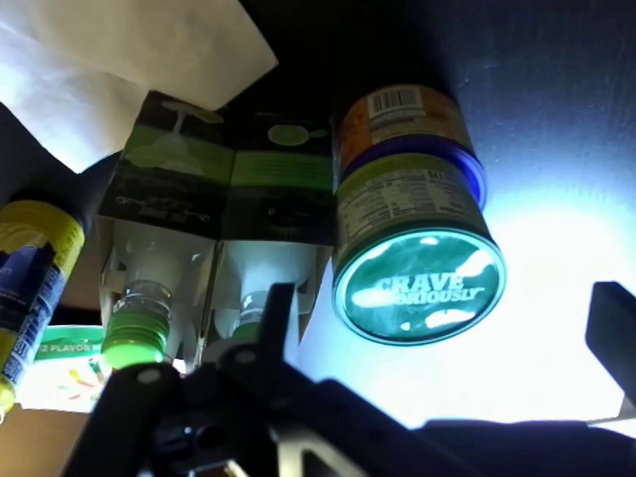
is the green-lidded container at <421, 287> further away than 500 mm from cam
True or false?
false

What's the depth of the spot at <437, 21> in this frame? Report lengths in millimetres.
about 289 mm

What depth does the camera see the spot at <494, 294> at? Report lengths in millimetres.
about 253 mm

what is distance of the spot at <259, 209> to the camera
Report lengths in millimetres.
about 284 mm

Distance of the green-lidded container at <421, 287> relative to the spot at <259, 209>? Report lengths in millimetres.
about 94 mm

